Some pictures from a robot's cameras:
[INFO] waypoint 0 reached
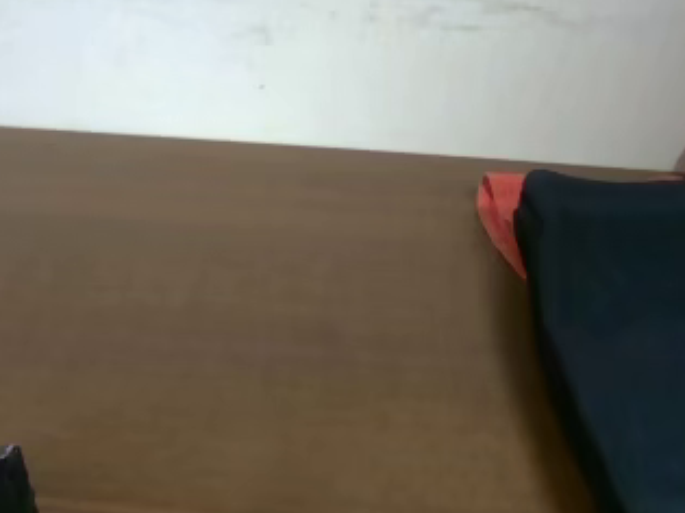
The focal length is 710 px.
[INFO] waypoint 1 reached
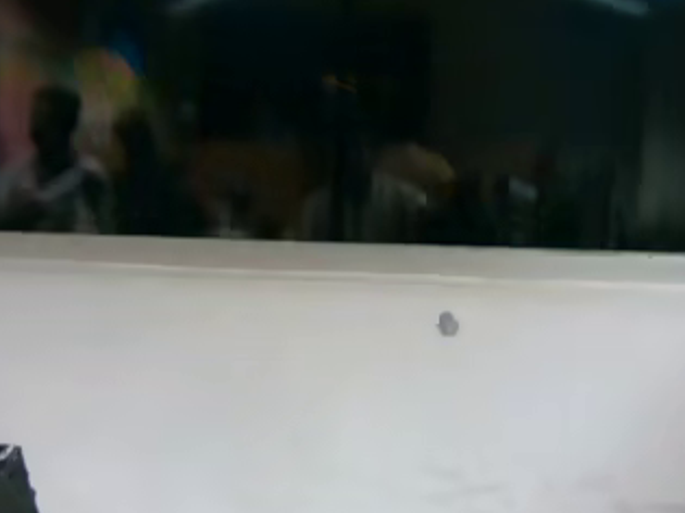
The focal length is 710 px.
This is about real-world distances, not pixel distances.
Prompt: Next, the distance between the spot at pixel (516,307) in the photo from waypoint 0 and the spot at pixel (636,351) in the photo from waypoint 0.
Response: 9.3 cm.

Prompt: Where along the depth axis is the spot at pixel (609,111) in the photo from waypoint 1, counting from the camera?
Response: 57.9 cm.

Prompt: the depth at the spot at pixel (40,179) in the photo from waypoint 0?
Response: 55.6 cm.

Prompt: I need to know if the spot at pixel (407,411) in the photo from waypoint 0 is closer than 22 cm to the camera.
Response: Nope.

